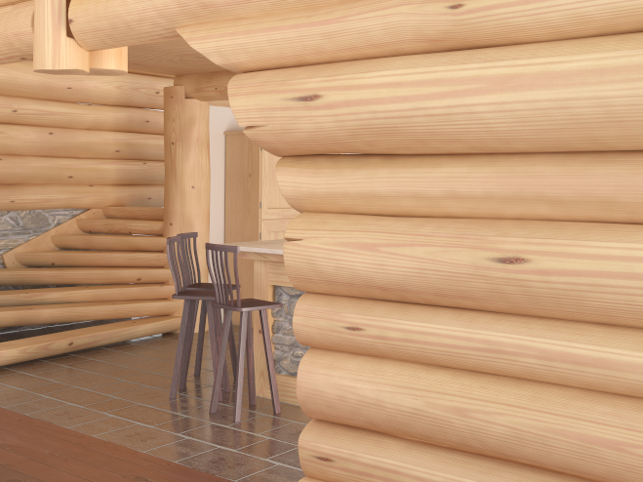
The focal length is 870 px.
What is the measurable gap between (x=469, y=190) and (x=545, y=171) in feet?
1.26

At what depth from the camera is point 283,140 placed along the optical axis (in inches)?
192

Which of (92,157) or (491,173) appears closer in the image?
(491,173)

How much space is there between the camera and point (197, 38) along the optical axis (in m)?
5.28

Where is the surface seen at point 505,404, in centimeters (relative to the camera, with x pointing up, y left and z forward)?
(-75, -85, 413)

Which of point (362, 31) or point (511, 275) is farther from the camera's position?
point (362, 31)

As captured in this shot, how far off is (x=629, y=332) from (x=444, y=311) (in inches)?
34.8

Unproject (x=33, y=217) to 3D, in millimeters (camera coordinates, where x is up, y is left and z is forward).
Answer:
(279, 3416, 10049)

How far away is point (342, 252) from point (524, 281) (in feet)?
3.30

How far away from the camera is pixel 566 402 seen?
13.2ft

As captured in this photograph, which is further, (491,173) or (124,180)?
(124,180)

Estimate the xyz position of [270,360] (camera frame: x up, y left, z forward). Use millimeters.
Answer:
(-921, 395, 6738)

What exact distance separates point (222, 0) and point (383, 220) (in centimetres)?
171

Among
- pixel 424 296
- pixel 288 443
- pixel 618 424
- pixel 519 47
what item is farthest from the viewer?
pixel 288 443

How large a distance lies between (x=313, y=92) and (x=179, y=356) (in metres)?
3.24

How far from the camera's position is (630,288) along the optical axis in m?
3.76

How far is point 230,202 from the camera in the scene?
10.7 meters

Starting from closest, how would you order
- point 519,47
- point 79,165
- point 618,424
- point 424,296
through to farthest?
1. point 618,424
2. point 519,47
3. point 424,296
4. point 79,165

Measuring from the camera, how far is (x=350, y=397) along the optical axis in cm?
464

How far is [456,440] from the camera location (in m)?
4.33

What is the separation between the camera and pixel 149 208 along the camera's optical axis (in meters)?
10.5

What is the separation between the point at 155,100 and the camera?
11.3 m

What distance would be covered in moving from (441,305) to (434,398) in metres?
0.47
